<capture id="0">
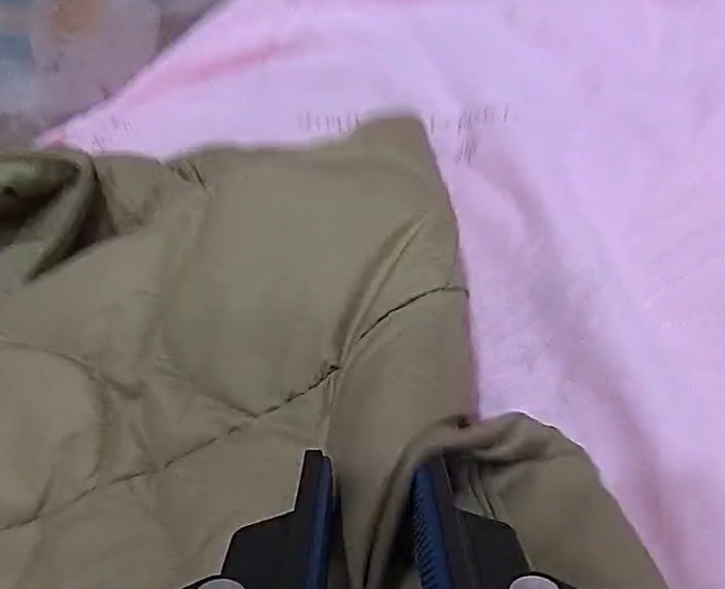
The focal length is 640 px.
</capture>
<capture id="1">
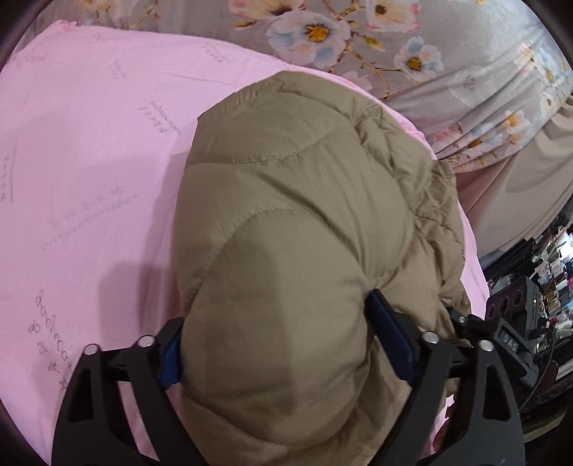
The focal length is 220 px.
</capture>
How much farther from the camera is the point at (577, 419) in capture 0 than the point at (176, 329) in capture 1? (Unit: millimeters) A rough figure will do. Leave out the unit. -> 74
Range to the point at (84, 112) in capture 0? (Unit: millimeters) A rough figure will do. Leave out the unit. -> 398
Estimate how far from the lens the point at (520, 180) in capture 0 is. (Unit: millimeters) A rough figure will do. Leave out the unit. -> 214
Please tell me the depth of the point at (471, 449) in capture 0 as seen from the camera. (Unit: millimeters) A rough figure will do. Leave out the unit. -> 118
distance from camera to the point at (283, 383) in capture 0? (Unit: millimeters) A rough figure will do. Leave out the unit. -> 159
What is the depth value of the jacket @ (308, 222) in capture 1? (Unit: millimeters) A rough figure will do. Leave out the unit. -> 91
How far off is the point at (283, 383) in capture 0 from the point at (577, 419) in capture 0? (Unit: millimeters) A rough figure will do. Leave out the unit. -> 74
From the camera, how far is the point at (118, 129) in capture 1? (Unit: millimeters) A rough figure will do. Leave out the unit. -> 186
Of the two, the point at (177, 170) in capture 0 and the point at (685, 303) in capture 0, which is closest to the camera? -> point at (685, 303) in capture 0
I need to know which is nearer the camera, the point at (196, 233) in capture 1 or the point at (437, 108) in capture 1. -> point at (196, 233) in capture 1
